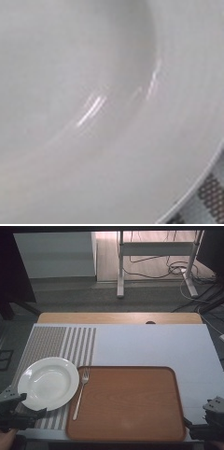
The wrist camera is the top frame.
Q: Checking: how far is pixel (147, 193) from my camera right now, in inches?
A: 5.7 in
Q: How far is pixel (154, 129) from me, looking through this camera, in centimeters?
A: 16.3 cm
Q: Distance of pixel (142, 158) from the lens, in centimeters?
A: 15.5 cm
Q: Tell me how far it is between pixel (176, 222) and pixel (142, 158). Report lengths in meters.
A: 0.036 m
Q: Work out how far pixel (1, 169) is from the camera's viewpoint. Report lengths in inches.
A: 6.6 in
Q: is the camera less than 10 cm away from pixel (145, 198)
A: no
